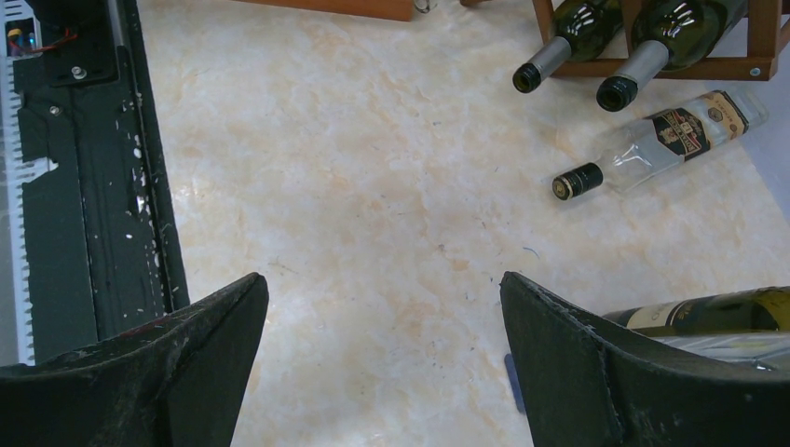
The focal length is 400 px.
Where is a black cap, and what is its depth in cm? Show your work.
Pixel: (582, 179)
Edges: (553, 192), (601, 171)
Apparent size = √((601 - 553)² + (192 - 171)²) = 52 px
True size ≈ 5.5 cm
Depth = focal length · true size / apparent size = 400 · 5.5 / 52 = 42.3 cm
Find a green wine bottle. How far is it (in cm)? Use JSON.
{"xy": [753, 311], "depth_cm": 26.7}
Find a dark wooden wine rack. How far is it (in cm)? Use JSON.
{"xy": [753, 67], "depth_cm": 35.8}
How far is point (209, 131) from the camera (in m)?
0.456
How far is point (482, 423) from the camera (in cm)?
39.4
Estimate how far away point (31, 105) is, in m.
0.435
